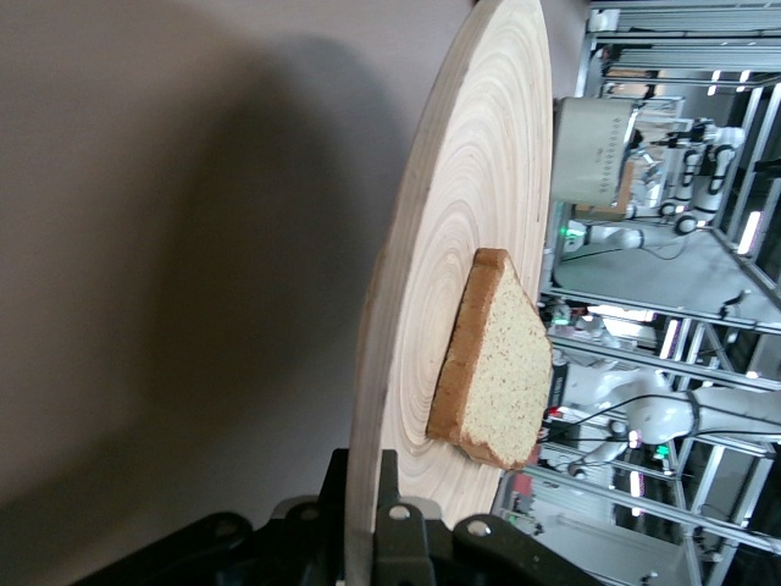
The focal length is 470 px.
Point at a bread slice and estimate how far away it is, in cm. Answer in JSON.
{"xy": [489, 403], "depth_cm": 23.3}
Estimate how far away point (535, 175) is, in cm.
27.6
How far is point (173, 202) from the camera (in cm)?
15.9
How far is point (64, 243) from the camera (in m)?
0.127
